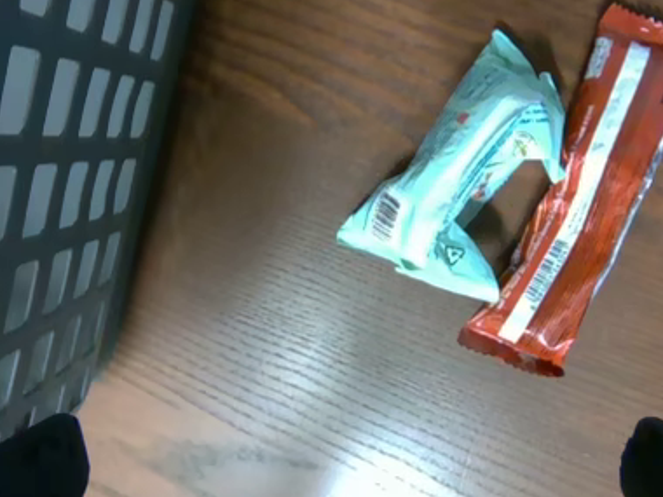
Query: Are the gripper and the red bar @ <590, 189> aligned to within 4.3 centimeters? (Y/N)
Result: N
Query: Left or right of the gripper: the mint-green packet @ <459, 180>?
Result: right
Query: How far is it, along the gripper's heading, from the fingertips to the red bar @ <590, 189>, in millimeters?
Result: approximately 168 millimeters
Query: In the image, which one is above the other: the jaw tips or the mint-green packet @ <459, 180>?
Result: the mint-green packet @ <459, 180>
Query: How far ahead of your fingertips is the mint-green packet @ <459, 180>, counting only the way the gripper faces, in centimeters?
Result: approximately 16.0 centimeters
